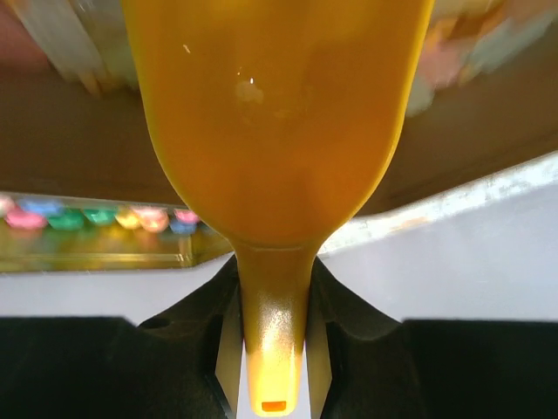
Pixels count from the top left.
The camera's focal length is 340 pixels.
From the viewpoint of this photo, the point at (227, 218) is 92 mm away.
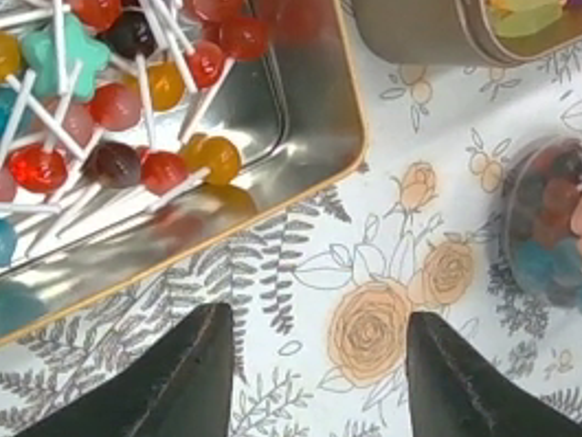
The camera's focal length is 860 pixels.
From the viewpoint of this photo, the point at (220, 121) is 275 mm away.
